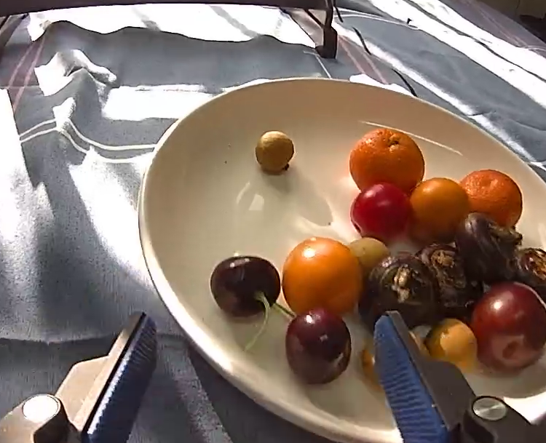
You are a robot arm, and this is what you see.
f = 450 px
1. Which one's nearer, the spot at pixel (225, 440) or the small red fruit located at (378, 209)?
spot at pixel (225, 440)
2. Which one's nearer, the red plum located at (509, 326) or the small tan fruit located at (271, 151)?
red plum
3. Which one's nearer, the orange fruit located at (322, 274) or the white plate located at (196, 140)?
orange fruit
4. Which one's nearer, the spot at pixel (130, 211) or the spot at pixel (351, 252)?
spot at pixel (351, 252)
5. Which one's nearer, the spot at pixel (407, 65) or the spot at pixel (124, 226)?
spot at pixel (124, 226)
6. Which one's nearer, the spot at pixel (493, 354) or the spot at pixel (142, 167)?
spot at pixel (493, 354)
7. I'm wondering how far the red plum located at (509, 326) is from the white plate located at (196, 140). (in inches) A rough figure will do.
7
